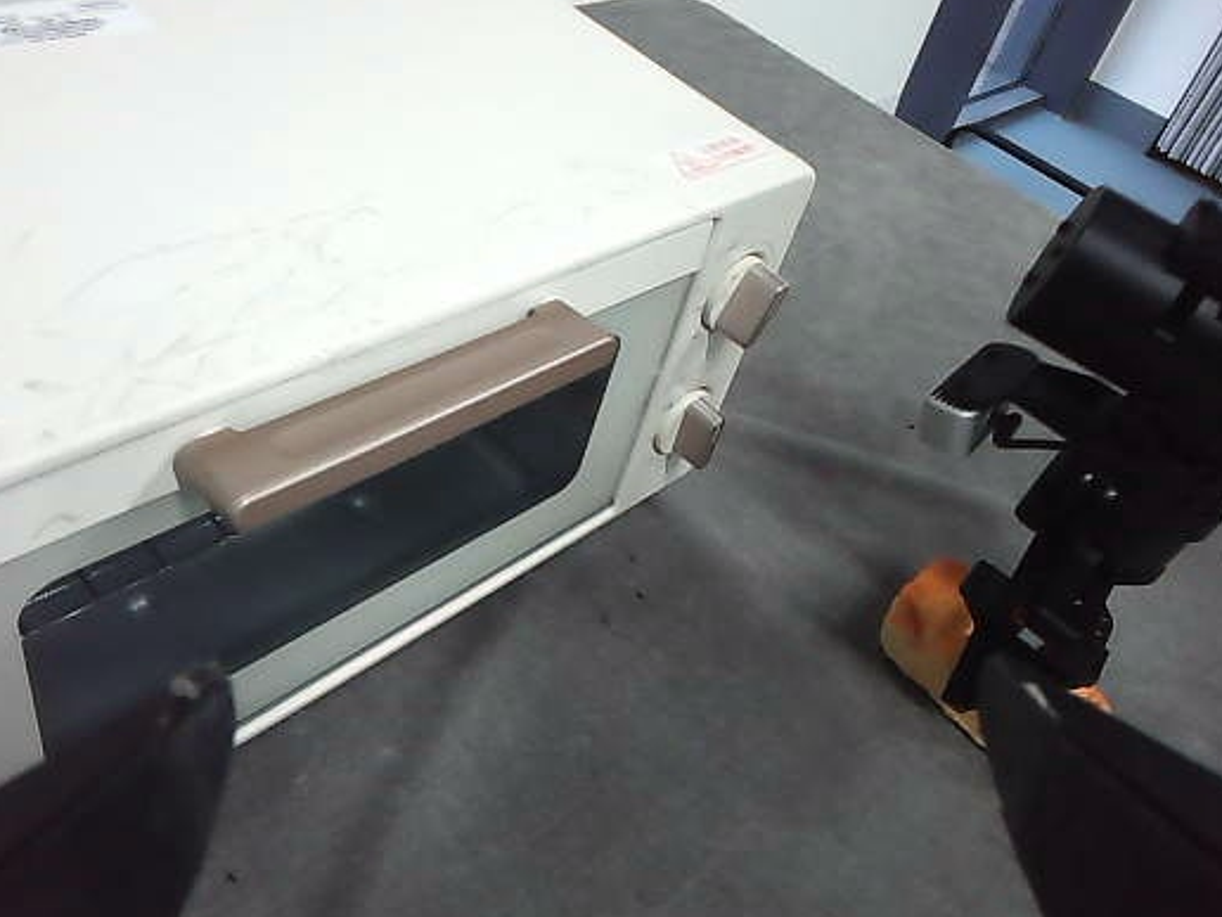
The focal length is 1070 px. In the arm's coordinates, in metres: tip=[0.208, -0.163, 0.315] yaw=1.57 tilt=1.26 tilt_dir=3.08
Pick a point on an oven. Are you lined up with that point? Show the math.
Oven: at (261, 223)
Going straight down, the gripper lands: below the image
Gap right in the image: about -0.094 m
Gap up in the image: about 0.216 m
Image right, in the arm's axes = (cos(yaw), sin(yaw)) = (cos(1.57), sin(1.57)) = (0.001, 1.000)
Image up, in the arm's axes = (-sin(yaw), cos(yaw)) = (-1.000, 0.001)
Move = gap right * image right + gap up * image up = -0.094 * (0.001, 1.000) + 0.216 * (-1.000, 0.001) = (-0.216, -0.094) m
Goal = tip + move = (0.208, -0.163) + (-0.216, -0.094) = (-0.008, -0.257) m
Distance to move = sqrt((-0.216)^2 + (-0.094)^2) = 0.236 m
Lined up (within 0.02 m)? 0.236 >= 0.02, so no
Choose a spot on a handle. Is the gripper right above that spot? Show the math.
Handle: at (389, 411)
Going straight down, the gripper lands: below the image
Gap right in the image: about -0.046 m
Gap up in the image: about 0.160 m
Image right, in the arm's axes = (cos(yaw), sin(yaw)) = (cos(1.57), sin(1.57)) = (0.001, 1.000)
Image up, in the arm's axes = (-sin(yaw), cos(yaw)) = (-1.000, 0.001)
Move = gap right * image right + gap up * image up = -0.046 * (0.001, 1.000) + 0.160 * (-1.000, 0.001) = (-0.160, -0.046) m
Goal = tip + move = (0.208, -0.163) + (-0.160, -0.046) = (0.048, -0.209) m
Distance to move = sqrt((-0.160)^2 + (-0.046)^2) = 0.166 m
Lined up (within 0.02 m)? 0.166 >= 0.02, so no
